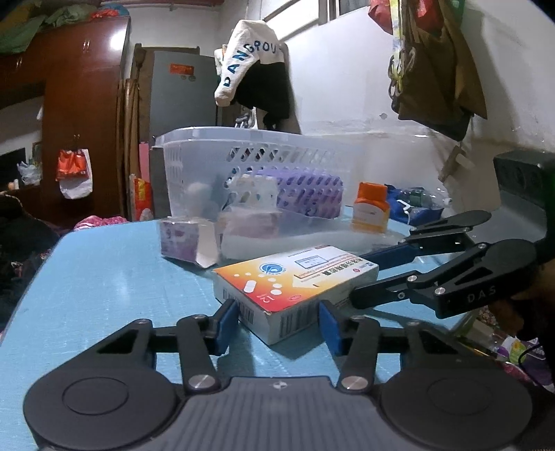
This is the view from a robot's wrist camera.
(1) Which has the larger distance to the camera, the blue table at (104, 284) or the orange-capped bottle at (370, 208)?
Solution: the orange-capped bottle
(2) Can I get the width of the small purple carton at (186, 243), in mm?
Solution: 40 mm
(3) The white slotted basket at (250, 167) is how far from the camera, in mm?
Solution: 266 mm
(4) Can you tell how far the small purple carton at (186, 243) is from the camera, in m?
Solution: 0.228 m
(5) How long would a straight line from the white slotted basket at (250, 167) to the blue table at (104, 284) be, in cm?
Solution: 18.7 cm
